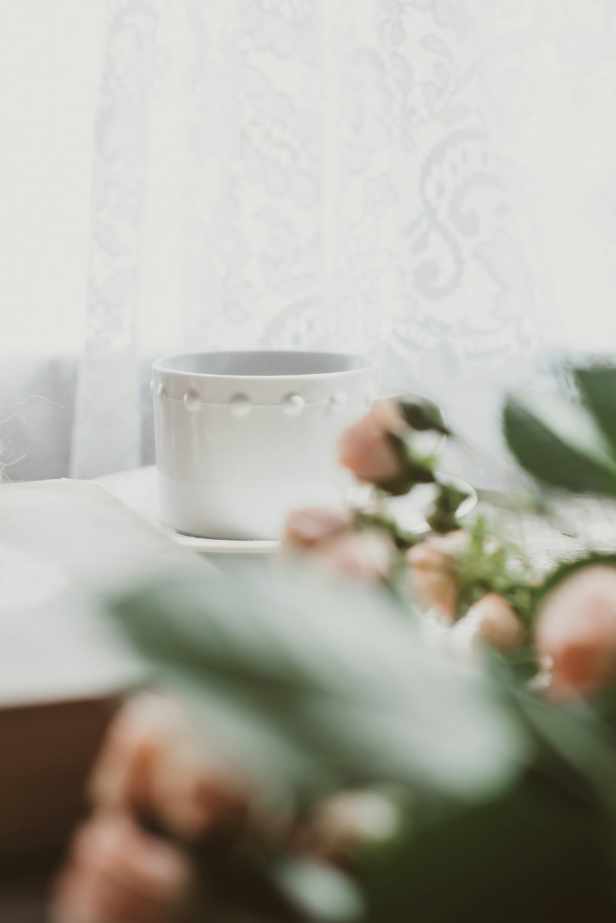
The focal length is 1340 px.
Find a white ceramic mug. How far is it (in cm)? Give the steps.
Pixel: (253, 437)
Opposite edges: (159, 485), (377, 374)
Span in pixels = sqrt((377 - 159)^2 + (485 - 374)^2) = 245 px
Real span: about 8.6 cm
Distance from the camera = focal length * real span / span in pixels = 1340 * 8.6 / 245 = 47.0 cm
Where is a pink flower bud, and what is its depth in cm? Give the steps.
Pixel: (164, 770)
Opposite edges: (111, 729), (236, 821)
Span in pixels = sqrt((236 - 111)^2 + (821 - 729)^2) = 155 px
Real span: about 2.8 cm
Distance from the camera = focal length * real span / span in pixels = 1340 * 2.8 / 155 = 24.2 cm
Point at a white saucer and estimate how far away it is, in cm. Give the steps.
Pixel: (146, 506)
Opposite edges: (99, 481), (473, 509)
Span in pixels = sqrt((473 - 99)^2 + (509 - 481)^2) = 375 px
Real span: about 13.8 cm
Distance from the camera = focal length * real span / span in pixels = 1340 * 13.8 / 375 = 49.3 cm
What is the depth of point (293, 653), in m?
0.228
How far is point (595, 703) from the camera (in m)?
0.246
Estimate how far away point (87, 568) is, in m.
0.356
